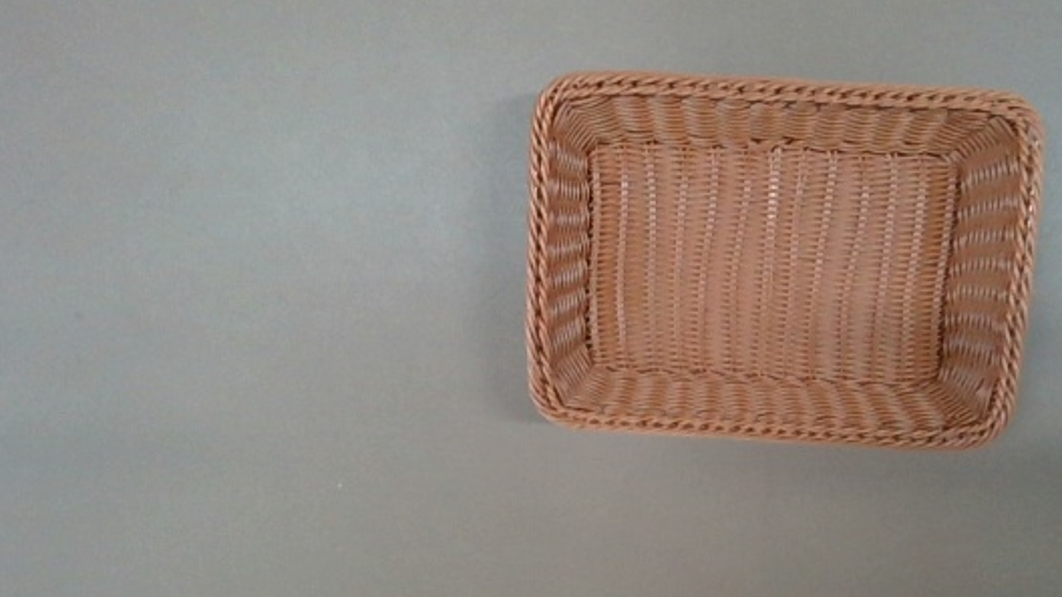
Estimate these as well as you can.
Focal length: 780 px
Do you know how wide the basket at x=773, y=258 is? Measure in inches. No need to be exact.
The basket at x=773, y=258: about 10 inches.
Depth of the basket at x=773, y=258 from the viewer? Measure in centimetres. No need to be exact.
Maybe 59 centimetres.
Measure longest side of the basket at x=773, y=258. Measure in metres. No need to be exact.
Looks like 0.34 metres.
